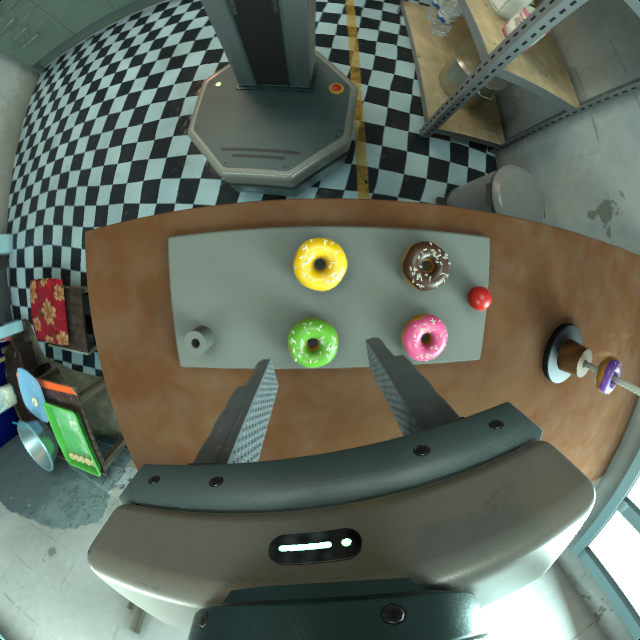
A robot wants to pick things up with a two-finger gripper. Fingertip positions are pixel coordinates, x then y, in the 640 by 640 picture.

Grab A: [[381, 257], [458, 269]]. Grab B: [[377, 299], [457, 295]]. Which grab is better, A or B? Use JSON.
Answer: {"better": "A", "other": "slips"}

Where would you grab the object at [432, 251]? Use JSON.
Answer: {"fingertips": [[419, 300], [423, 231]]}

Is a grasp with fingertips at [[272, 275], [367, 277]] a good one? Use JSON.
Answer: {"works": true}

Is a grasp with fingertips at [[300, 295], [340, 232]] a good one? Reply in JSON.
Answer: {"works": true}

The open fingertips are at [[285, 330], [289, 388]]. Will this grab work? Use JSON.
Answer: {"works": false, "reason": "finger_hits_object"}

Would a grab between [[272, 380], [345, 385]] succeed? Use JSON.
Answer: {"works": false, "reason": "misses"}

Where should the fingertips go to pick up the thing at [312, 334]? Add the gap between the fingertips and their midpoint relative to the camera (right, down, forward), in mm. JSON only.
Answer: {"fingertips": [[278, 339], [347, 339]], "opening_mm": 66, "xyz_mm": [-7, 19, 259]}

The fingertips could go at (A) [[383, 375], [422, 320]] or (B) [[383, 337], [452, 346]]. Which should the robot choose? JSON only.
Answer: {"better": "B", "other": "finger_hits_object"}

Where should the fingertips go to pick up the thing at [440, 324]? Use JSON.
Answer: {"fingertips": [[401, 362], [440, 307]]}

